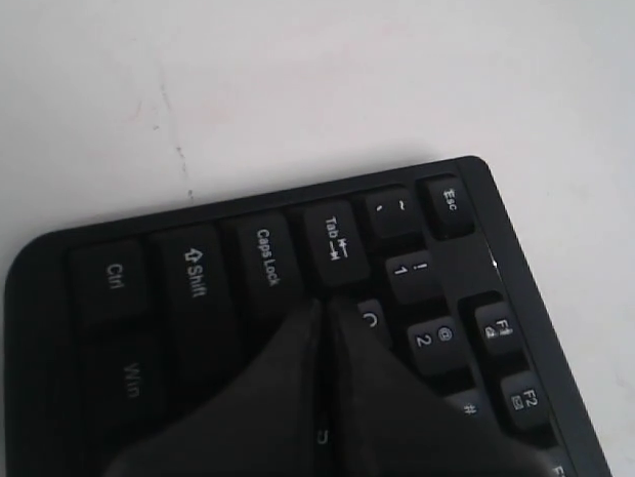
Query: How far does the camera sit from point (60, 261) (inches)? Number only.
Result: 5.0
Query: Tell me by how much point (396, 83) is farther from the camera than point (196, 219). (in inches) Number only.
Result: 1.9
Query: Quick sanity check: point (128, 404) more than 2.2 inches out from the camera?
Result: Yes
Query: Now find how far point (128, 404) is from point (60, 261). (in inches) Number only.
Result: 1.5
